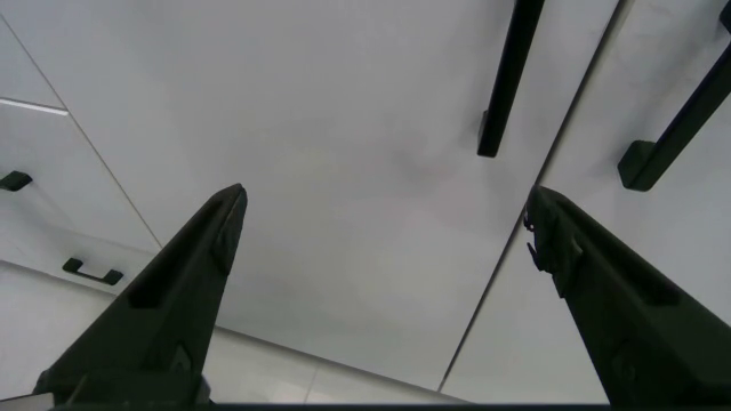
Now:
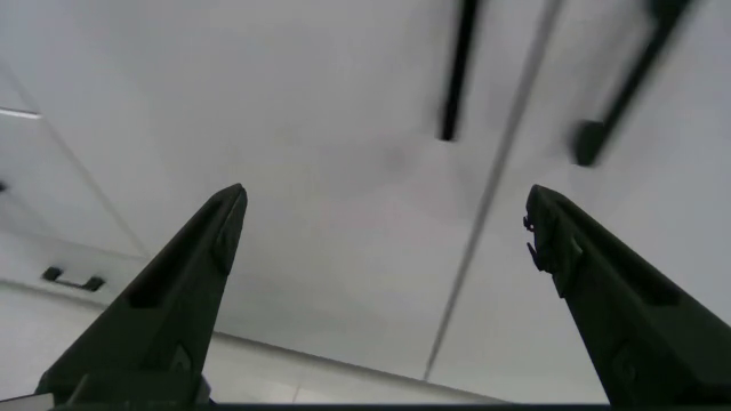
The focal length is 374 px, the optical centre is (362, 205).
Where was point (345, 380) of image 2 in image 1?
[357, 385]
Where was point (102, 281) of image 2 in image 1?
[120, 275]
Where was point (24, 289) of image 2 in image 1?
[48, 279]
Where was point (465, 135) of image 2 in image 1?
[502, 150]
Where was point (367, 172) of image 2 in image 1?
[395, 183]
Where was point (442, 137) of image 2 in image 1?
[479, 152]
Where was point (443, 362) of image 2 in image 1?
[460, 375]
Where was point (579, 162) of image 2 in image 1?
[626, 184]
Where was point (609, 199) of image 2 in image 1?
[656, 223]
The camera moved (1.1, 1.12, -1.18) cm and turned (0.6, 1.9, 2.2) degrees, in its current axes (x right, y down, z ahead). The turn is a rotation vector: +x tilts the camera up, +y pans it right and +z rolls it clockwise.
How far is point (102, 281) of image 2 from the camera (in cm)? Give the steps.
In image 1: (120, 275)
Lens distortion: small
Without the rotation = (120, 275) rotated by (-0.6, -1.9, -2.2) degrees = (105, 290)
Shift in y = 290 − 281 = 9 px, too small to triangulate
Depth by eye ≈ 61.8 cm
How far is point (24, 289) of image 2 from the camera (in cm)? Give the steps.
In image 1: (48, 279)
Lens distortion: small
Without the rotation = (48, 279) rotated by (-0.6, -1.9, -2.2) degrees = (29, 298)
Shift in y = 298 − 289 = 9 px, too small to triangulate
Depth by eye ≈ 75.3 cm
